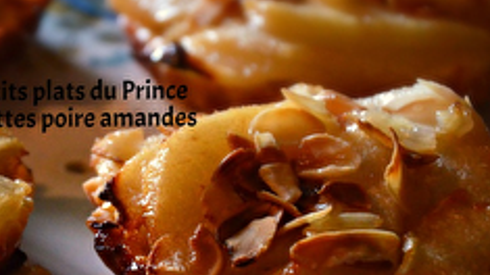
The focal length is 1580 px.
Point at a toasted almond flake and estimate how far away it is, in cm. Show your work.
Location: (347, 248)
Edge pixels: (290, 253), (401, 244)
Size in pixels = sqrt((401 - 290)**2 + (253 - 244)**2) = 111 px
Actual size ~ 1.9 cm
Distance from the camera = focal length * actual size / size in pixels = 1580 * 1.9 / 111 = 27.0 cm
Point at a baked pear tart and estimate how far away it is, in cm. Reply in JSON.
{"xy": [332, 232], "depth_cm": 26.9}
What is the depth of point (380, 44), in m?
0.36
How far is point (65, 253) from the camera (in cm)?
31.0
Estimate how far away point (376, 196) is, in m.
0.28
